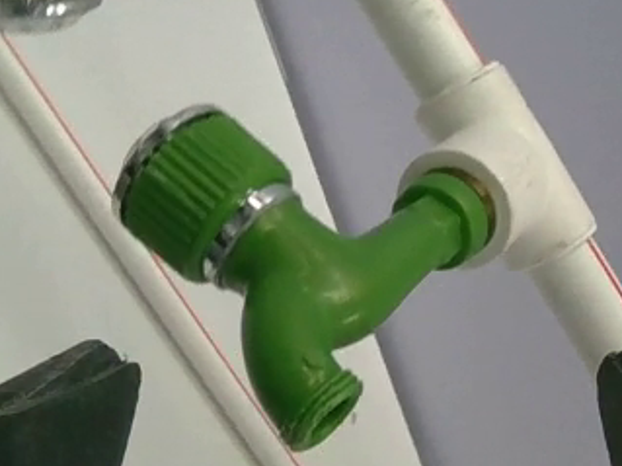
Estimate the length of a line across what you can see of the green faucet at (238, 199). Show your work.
Actual span ≈ 6.9 cm
Edges: (152, 130), (384, 317)
Apparent span = √((384 − 152)² + (317 − 130)²) = 298 px
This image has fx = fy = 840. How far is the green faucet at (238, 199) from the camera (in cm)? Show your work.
Distance from the camera = focal length × actual span / apparent span = 840 × 6.9 / 298 = 19.4 cm
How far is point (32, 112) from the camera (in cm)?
61.1
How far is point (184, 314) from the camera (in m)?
0.636
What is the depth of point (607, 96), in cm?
68.2
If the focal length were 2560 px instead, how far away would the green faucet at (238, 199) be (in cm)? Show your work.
Distance from the camera = focal length × actual span / apparent span = 2560 × 6.9 / 298 = 59.3 cm
